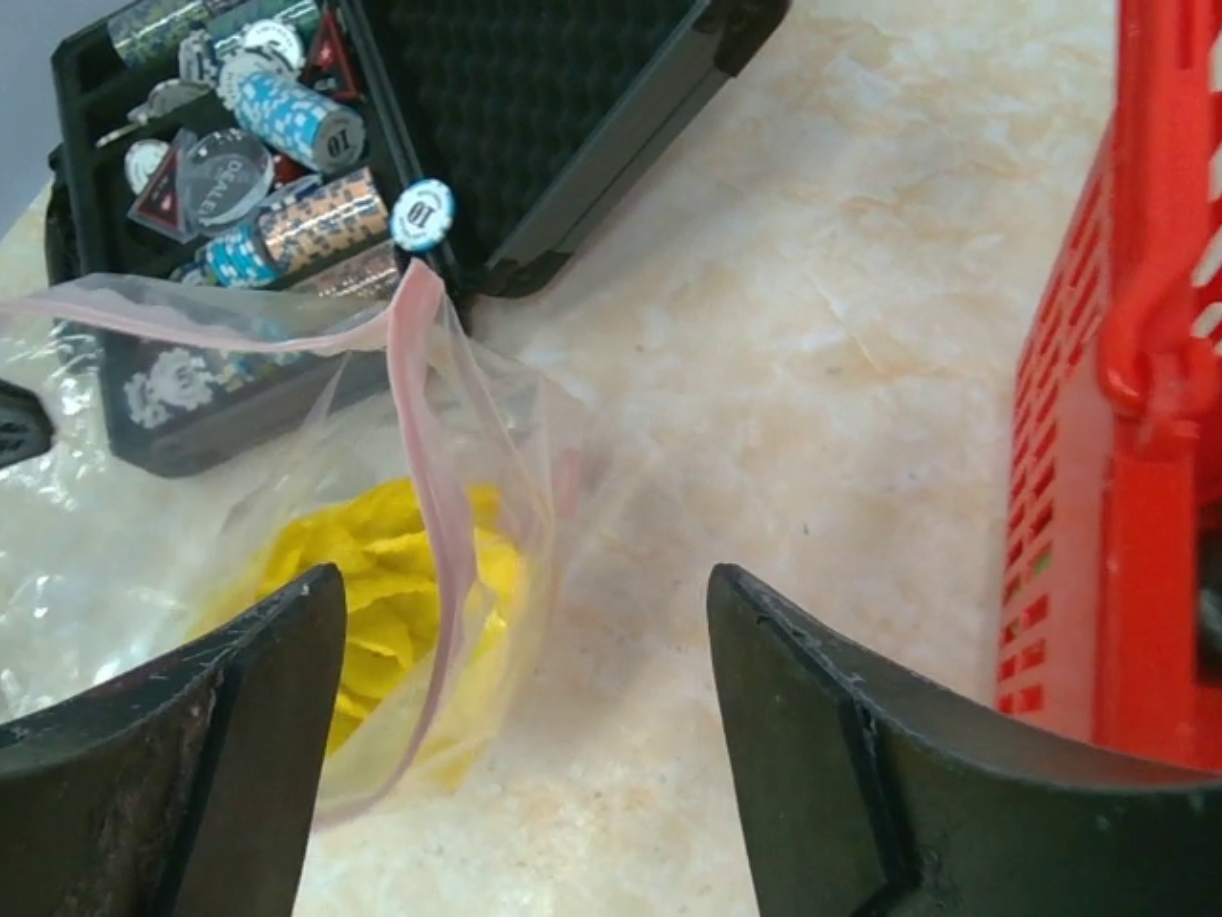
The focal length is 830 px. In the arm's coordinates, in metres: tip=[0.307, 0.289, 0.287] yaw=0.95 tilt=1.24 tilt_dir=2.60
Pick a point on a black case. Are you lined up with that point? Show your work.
Black case: at (533, 96)
Going straight down, the gripper lands at: (665, 700)
Error right in the picture ≈ -0.041 m
Error up in the picture ≈ 0.281 m
Picture right, in the arm's axes = (cos(yaw), sin(yaw)) = (cos(0.95), sin(0.95)) = (0.582, 0.813)
Picture up, in the arm's axes = (-sin(yaw), cos(yaw)) = (-0.813, 0.582)
Move = error right · picture right + error up · picture up = -0.041 · (0.582, 0.813) + 0.281 · (-0.813, 0.582) = (-0.252, 0.130) m
New position = tip + move = (0.307, 0.289) + (-0.252, 0.130) = (0.055, 0.419) m
Distance to move = √((-0.252)² + 0.130²) = 0.284 m
Lined up (within 0.02 m)? 0.284 ≥ 0.02, so no
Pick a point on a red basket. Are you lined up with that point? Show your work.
Red basket: at (1192, 342)
Going straight down, the gripper lands at: (665, 700)
Error right in the picture ≈ 0.127 m
Error up in the picture ≈ 0.044 m
Picture right, in the arm's axes = (cos(yaw), sin(yaw)) = (cos(0.95), sin(0.95)) = (0.582, 0.813)
Picture up, in the arm's axes = (-sin(yaw), cos(yaw)) = (-0.813, 0.582)
Move = error right · picture right + error up · picture up = 0.127 · (0.582, 0.813) + 0.044 · (-0.813, 0.582) = (0.038, 0.129) m
New position = tip + move = (0.307, 0.289) + (0.038, 0.129) = (0.345, 0.418) m
Distance to move = √(0.038² + 0.129²) = 0.134 m
Lined up (within 0.02 m)? 0.134 ≥ 0.02, so no
